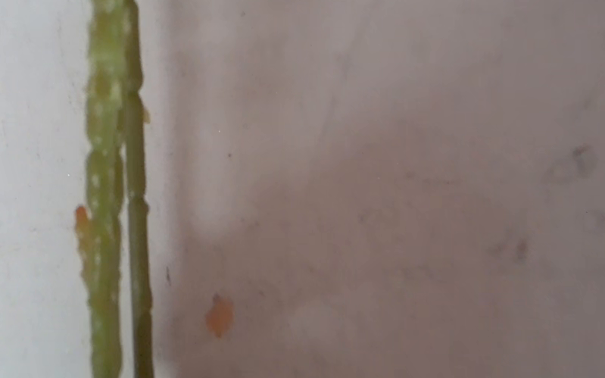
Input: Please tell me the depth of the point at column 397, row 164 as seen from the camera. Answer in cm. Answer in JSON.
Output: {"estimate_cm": 10.3}
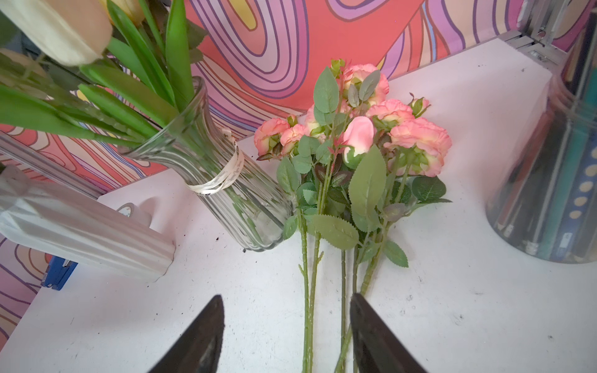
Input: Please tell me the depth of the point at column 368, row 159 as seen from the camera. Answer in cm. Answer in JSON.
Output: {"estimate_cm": 22.1}
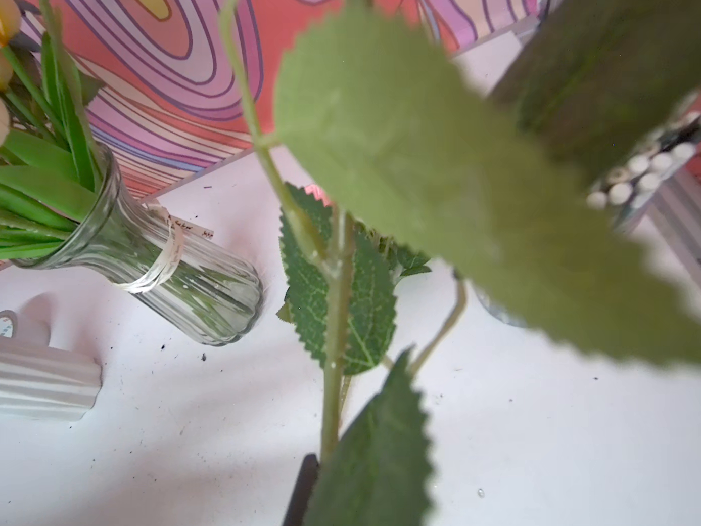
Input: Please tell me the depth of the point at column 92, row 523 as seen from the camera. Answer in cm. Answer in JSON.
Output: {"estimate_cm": 35.2}
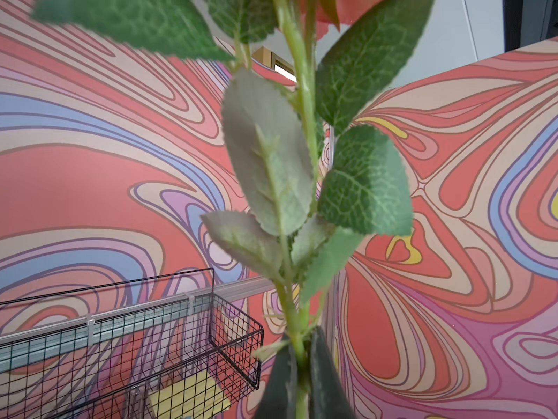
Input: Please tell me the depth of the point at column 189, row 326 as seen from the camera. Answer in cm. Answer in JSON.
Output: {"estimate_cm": 47.4}
